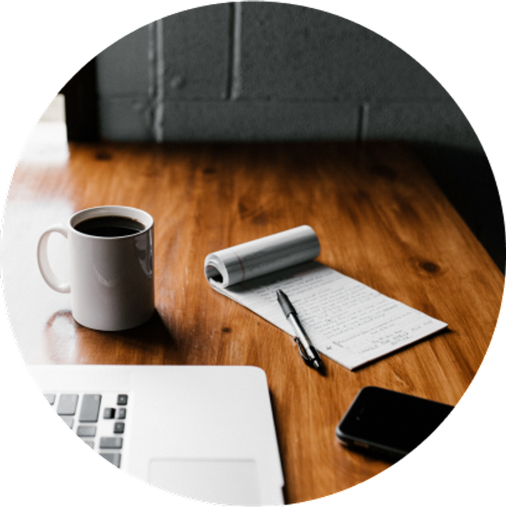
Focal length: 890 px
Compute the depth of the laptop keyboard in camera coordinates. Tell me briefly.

Looks like 663 millimetres.

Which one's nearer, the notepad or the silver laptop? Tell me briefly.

Looks like the silver laptop.

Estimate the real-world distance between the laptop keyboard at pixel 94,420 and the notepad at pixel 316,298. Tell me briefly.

258 millimetres or so.

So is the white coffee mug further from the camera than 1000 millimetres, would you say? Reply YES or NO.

NO

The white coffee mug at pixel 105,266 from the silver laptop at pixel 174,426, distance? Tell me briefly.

Roughly 148 millimetres.

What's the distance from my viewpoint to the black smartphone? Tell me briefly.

Roughly 662 millimetres from the viewpoint.

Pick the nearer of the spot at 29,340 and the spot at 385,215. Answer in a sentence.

The spot at 29,340 is the nearer one.

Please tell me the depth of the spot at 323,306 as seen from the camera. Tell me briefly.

Roughly 819 millimetres.

